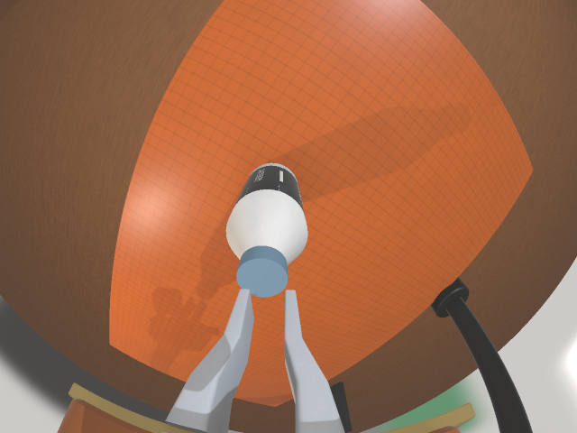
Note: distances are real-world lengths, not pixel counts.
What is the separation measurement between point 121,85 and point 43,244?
4.870ft

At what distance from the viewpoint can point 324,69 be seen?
0.723 ft

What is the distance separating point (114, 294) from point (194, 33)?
94.1 cm

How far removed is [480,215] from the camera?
30.6 centimetres

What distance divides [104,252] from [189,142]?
4.428 feet

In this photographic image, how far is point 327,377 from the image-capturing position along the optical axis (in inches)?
19.75

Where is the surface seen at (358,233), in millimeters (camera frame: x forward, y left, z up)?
(311, -98, -23)

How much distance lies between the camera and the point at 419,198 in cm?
29.1

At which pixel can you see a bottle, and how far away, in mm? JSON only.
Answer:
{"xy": [267, 229], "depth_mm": 146}

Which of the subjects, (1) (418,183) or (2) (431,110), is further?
(1) (418,183)

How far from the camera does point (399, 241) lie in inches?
12.58

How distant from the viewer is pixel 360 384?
73.25 inches

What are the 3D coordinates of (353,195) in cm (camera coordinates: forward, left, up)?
(28.6, -8.4, 2.7)

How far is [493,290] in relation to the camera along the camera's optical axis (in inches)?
54.11

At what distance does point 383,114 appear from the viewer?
0.794 ft

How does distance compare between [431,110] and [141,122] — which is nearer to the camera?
[431,110]

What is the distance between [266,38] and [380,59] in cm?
13.5

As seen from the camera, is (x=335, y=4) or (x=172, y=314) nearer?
(x=335, y=4)
